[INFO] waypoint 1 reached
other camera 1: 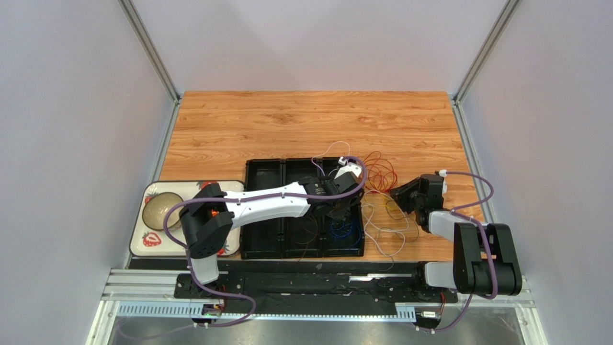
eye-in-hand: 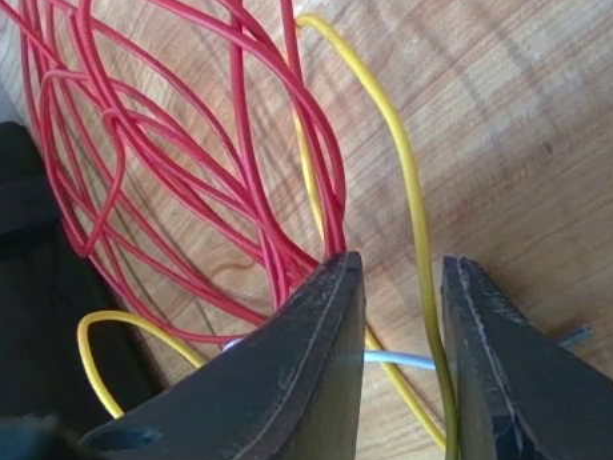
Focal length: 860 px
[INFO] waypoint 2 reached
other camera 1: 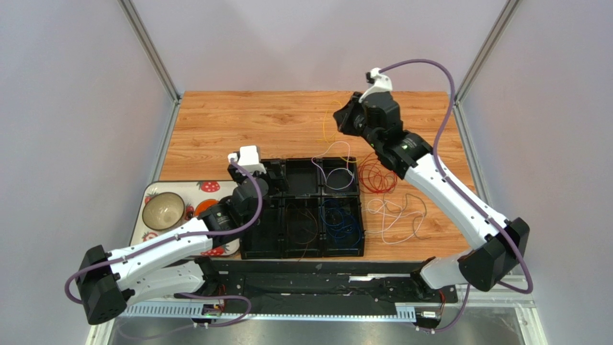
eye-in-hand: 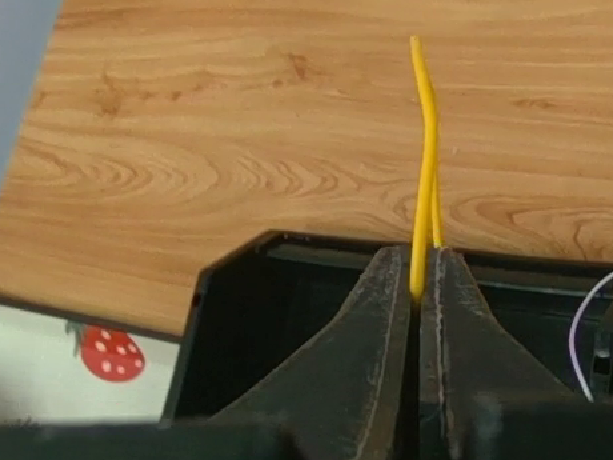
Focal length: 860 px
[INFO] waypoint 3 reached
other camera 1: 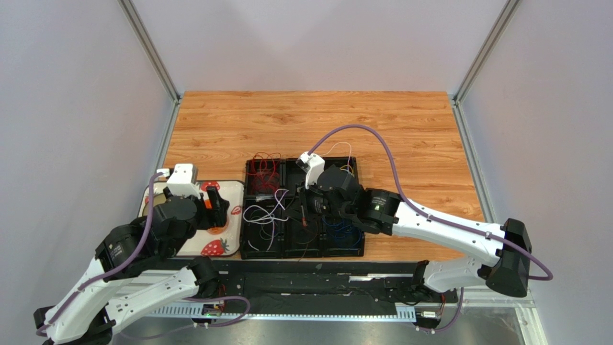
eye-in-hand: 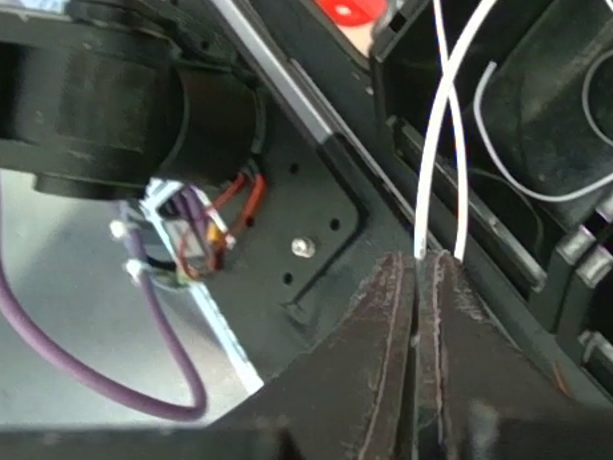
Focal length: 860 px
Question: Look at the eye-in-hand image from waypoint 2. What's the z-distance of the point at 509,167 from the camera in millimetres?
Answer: 489

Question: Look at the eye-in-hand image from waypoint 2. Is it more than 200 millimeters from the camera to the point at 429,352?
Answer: No.

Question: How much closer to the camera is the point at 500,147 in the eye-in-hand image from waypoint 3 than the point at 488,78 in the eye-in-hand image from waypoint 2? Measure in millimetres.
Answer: 128

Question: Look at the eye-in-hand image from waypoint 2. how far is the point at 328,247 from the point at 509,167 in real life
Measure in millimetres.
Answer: 116

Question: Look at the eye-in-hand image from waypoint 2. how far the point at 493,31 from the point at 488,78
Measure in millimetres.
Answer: 32

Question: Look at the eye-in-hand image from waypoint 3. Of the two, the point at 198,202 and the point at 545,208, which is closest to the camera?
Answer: point at 545,208

